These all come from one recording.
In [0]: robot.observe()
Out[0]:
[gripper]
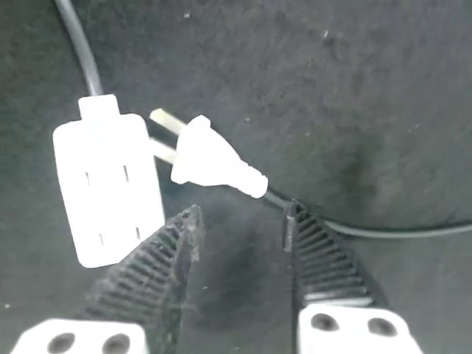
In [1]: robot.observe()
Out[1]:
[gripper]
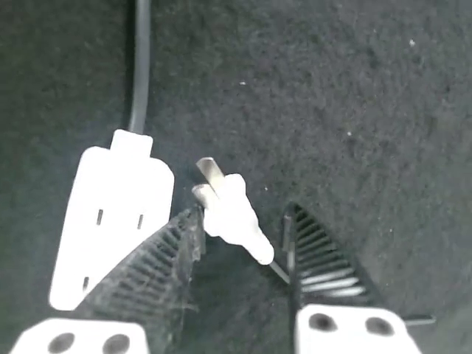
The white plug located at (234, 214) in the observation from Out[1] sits 5.0 inches from the camera.
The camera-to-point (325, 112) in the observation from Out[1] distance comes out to 5.2 inches.
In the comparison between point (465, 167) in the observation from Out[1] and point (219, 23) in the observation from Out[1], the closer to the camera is point (219, 23) in the observation from Out[1].
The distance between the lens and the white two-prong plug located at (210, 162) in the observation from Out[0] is 5.0 inches.
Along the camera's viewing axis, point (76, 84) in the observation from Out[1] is 4.0 inches out.
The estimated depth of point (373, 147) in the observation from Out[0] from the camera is 5.8 inches.
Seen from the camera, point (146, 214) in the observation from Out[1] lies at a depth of 4.6 inches.
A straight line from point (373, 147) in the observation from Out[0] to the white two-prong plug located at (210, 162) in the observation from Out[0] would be 2.9 inches long.
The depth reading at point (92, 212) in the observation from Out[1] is 4.3 inches.
